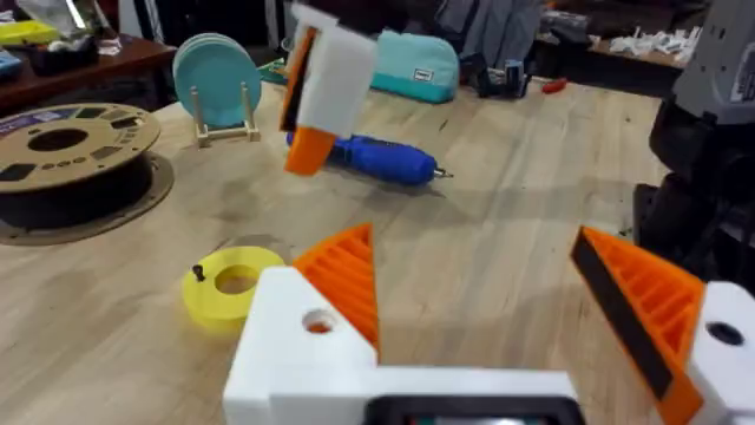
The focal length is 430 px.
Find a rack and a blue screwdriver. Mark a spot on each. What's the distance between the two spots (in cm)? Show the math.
Rack: at (203, 137), depth ~ 59.6 cm
Blue screwdriver: at (378, 158), depth ~ 52.2 cm
Offset in the image plane ~ 24.5 cm
Depth offset = 59.6 - 52.2 = 7.4 cm
Straight-line distance = sqrt(offset in the image plane**2 + depth offset**2) = sqrt(24.5**2 + 7.4**2) = 25.6 cm
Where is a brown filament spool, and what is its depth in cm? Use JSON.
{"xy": [65, 149], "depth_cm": 44.0}
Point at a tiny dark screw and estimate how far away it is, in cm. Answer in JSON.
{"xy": [197, 274], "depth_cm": 36.4}
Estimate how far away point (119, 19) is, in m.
3.017
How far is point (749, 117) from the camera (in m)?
0.320
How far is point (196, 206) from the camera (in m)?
0.485
